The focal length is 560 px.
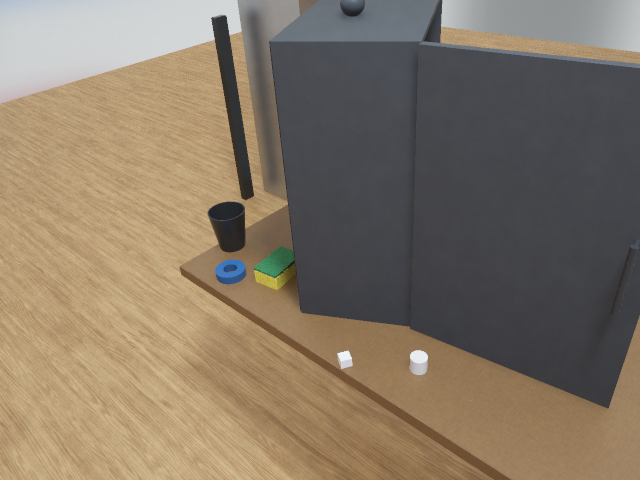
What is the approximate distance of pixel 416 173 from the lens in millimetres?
906

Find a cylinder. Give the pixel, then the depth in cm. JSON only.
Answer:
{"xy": [418, 362], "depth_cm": 98.8}

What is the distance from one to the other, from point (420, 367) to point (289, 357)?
3.578 feet

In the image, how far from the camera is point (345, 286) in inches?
43.03

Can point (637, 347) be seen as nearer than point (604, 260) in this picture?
No

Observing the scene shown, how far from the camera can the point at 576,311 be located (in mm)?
857

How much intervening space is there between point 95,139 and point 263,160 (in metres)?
1.600

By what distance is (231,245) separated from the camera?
135.5 centimetres

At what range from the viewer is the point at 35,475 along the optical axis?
1689 mm

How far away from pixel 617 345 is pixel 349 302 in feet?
1.568

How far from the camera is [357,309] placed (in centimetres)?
111.9

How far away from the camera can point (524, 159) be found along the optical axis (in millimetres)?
785

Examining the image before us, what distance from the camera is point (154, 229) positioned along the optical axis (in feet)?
9.288

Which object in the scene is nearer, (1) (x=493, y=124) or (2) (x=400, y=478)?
(1) (x=493, y=124)

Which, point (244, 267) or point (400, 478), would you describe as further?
point (400, 478)

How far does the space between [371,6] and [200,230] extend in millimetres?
1944

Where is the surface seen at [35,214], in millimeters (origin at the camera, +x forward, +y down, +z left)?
(3048, -140, 1561)

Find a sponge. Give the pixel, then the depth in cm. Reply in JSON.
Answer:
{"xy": [276, 268], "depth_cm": 123.3}

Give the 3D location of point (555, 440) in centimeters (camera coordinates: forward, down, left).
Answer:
(87.3, 31.5, -37.0)
